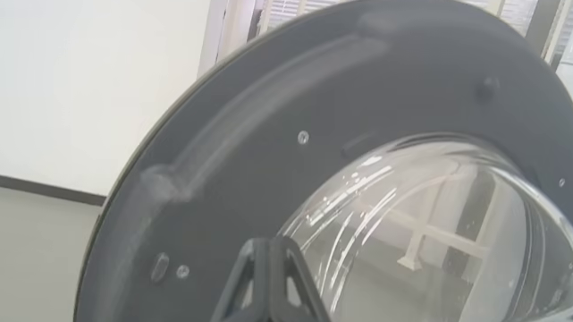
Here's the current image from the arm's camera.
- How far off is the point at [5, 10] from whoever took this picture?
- 1.29 metres
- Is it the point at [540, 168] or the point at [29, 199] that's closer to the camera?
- the point at [540, 168]
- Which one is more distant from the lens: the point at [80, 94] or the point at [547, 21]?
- the point at [80, 94]
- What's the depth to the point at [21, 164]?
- 1.40 metres
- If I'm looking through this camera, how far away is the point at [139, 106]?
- 1.39 metres
